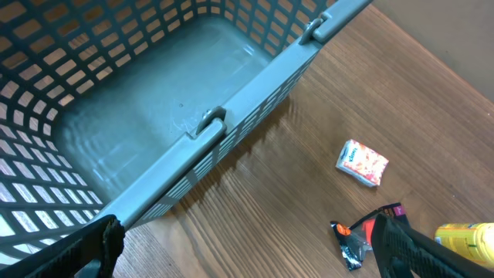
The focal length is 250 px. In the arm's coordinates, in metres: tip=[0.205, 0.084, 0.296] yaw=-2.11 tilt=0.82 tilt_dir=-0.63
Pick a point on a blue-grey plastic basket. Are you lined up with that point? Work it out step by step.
Blue-grey plastic basket: at (143, 81)
Going straight down, the gripper lands at: (228, 231)
Gap right in the picture: about -0.152 m
Gap up in the picture: about 0.237 m
Picture right, in the arm's axes = (cos(yaw), sin(yaw)) = (cos(-2.11), sin(-2.11)) = (-0.513, -0.858)
Picture up, in the arm's axes = (-sin(yaw), cos(yaw)) = (0.858, -0.513)
Move = gap right * picture right + gap up * picture up = -0.152 * (-0.513, -0.858) + 0.237 * (0.858, -0.513) = (0.281, 0.009) m
Target = tip + move = (0.205, 0.084) + (0.281, 0.009) = (0.486, 0.093) m
Length of the move = sqrt(0.281^2 + 0.009^2) = 0.281 m
Lined up (within 0.02 m)? 0.281 >= 0.02, so no
